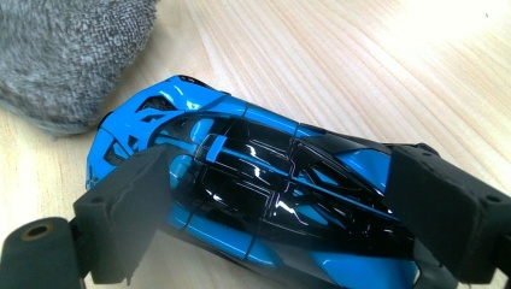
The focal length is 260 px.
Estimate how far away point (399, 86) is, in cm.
16.1
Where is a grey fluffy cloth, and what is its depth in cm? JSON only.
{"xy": [71, 40], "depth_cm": 12.2}
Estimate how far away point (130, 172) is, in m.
0.07
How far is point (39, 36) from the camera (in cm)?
12.2
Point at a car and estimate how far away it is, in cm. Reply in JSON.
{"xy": [277, 181], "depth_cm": 9.9}
